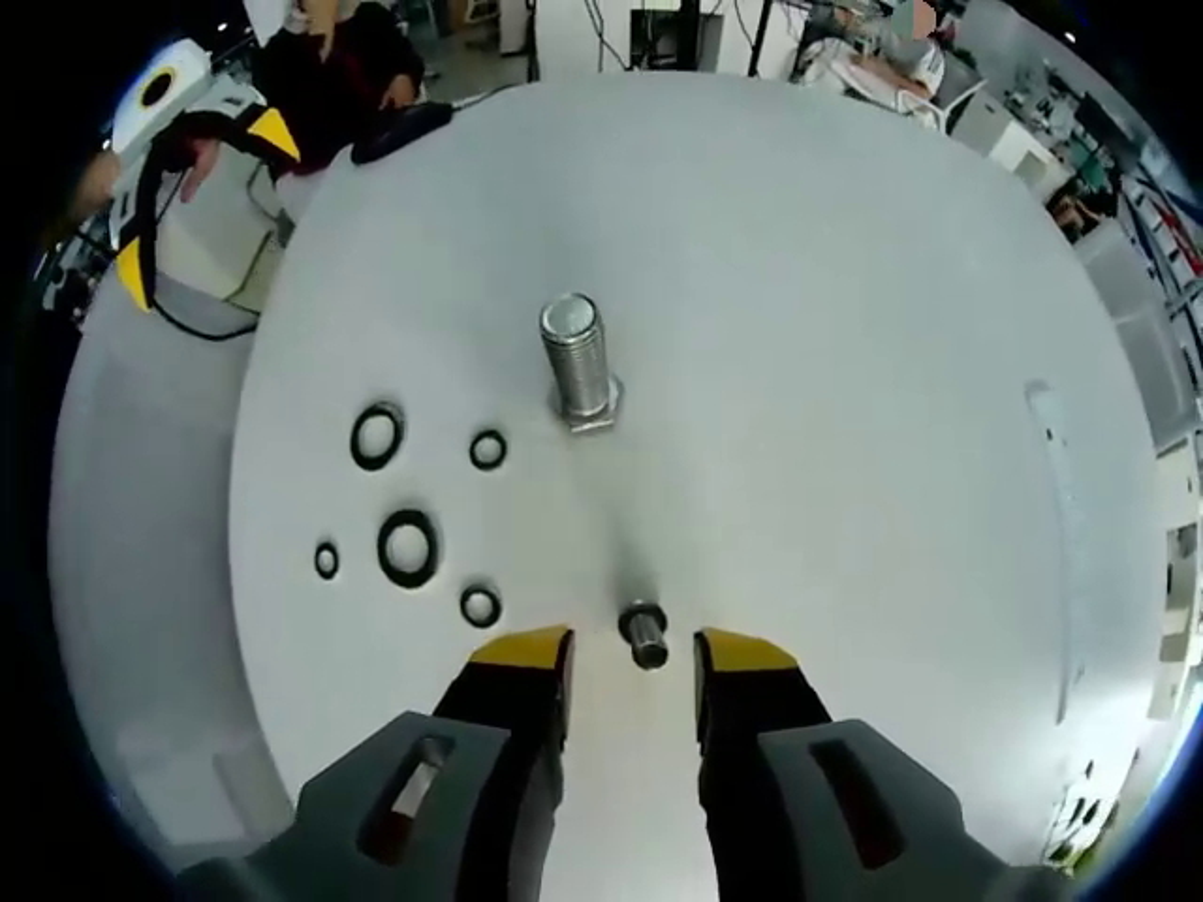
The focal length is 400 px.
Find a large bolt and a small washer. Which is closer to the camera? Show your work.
Large bolt: at (570, 320), depth ~ 11.2 cm
Small washer: at (369, 461), depth ~ 17.0 cm
Compare the depths: 11.2 < 17.0
Closer to the camera: large bolt
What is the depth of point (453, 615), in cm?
15.2
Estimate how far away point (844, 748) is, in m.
0.048
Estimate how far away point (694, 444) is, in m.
0.172
